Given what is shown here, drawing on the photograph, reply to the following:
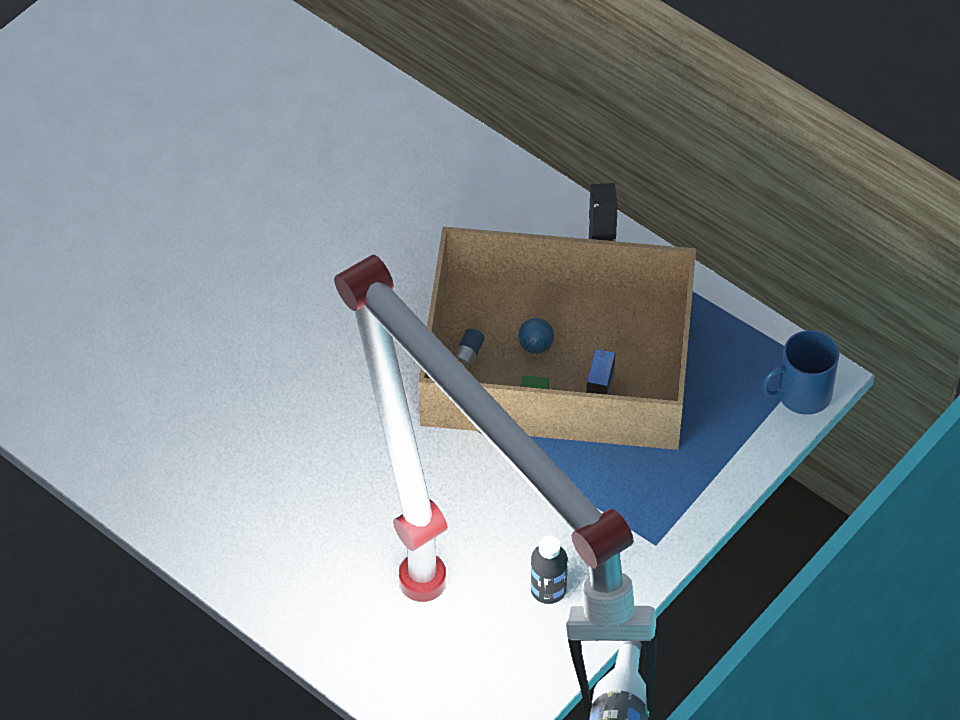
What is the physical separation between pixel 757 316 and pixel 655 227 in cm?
66.3

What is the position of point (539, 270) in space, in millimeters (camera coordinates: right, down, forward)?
(95, -143, 4403)

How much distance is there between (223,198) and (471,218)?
1.345 feet

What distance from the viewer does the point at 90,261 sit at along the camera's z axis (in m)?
4.465

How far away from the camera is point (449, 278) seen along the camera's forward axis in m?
4.437

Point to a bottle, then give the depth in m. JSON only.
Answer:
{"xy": [622, 688], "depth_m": 3.640}

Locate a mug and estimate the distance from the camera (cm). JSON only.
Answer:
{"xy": [806, 372], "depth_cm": 432.6}

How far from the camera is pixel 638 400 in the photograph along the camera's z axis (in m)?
4.156

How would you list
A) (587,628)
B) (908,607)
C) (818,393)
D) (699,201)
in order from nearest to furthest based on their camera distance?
1. (587,628)
2. (908,607)
3. (818,393)
4. (699,201)

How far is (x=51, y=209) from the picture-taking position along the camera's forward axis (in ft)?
14.853

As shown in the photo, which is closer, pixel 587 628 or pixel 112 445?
pixel 587 628

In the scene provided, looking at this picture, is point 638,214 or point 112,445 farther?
point 638,214

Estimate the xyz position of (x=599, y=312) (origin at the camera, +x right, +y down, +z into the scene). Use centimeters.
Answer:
(19.0, -7.6, 439.7)

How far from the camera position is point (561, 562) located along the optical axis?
158.32 inches

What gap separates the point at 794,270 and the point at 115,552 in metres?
1.389

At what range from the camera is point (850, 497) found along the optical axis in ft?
16.997

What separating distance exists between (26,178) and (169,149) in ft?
0.789

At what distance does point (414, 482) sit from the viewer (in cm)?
389.3

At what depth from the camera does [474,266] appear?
173.76 inches
